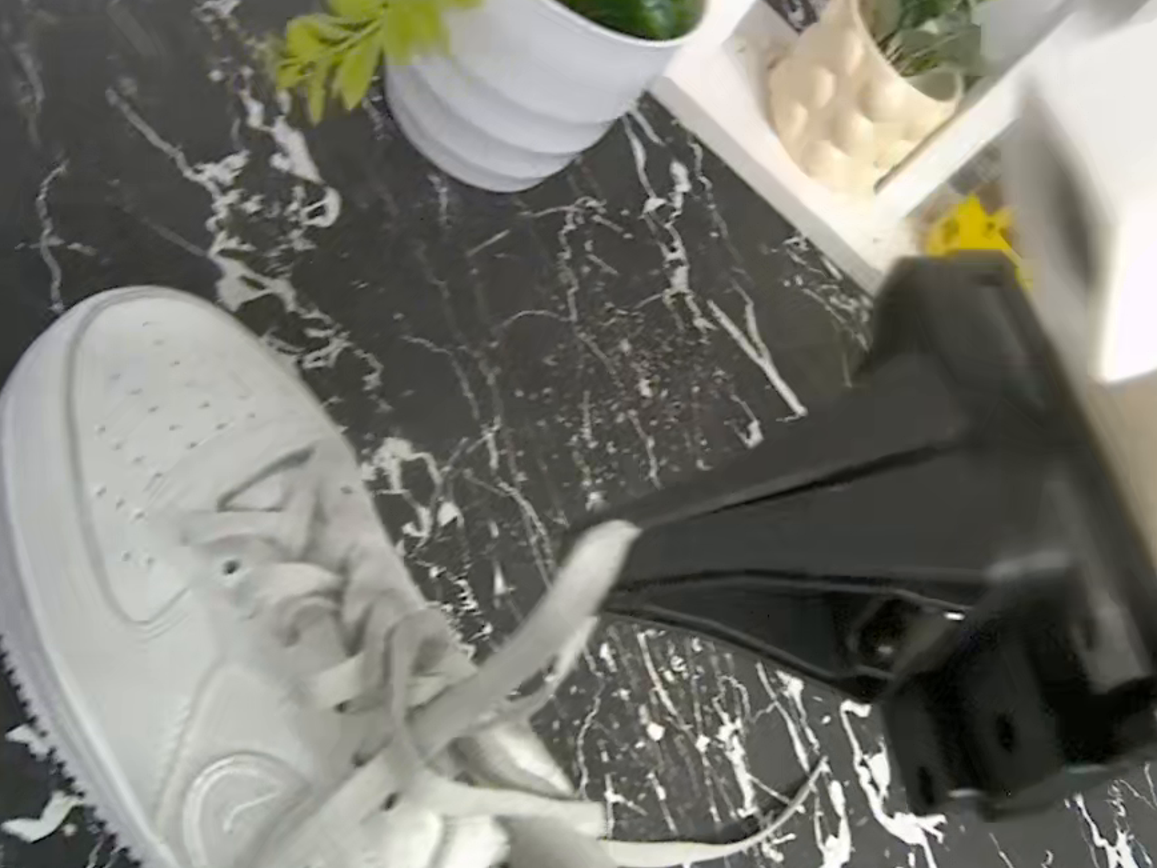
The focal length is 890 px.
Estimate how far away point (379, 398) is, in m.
0.353
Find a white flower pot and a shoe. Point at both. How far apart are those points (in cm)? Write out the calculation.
White flower pot: at (849, 112), depth ≈ 52.8 cm
Shoe: at (324, 779), depth ≈ 20.9 cm
Difference across the image ≈ 31.9 cm
Depth difference = 52.8 - 20.9 = 31.9 cm
Total distance = sqrt(difference across the image^2 + depth difference^2) = sqrt(31.9^2 + 31.9^2) = 45.1 cm
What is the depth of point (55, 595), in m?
0.237
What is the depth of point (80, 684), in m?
0.234
